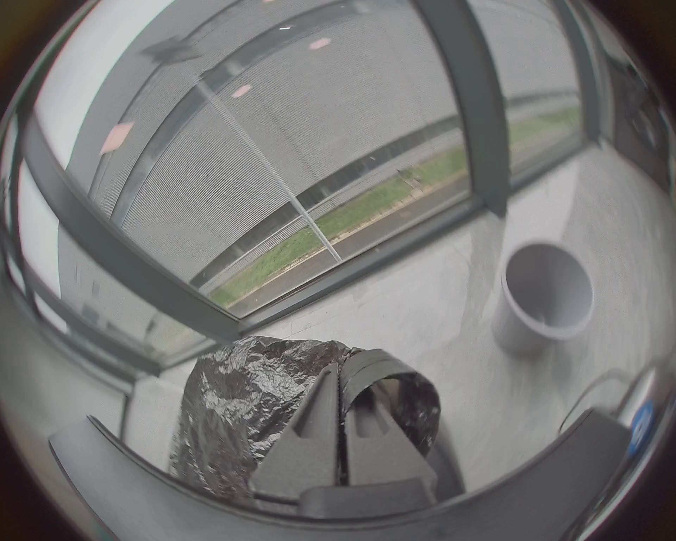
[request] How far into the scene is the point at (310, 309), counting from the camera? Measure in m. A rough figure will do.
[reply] 0.80 meters
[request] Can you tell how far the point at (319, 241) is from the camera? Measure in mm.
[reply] 695 millimeters
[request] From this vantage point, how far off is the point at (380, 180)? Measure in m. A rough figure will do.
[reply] 0.58 meters
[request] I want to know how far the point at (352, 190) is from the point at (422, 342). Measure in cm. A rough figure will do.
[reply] 54 centimeters
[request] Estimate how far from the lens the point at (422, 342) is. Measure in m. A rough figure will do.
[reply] 0.51 meters
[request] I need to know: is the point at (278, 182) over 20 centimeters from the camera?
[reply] Yep
